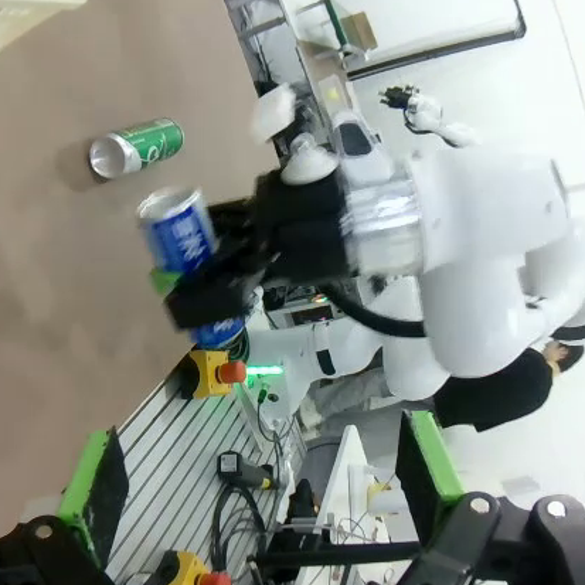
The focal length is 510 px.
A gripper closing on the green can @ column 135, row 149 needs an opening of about 0.048 m.
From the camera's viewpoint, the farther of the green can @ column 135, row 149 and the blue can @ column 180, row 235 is the green can.
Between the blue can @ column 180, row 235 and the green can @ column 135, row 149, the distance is 0.185 m.
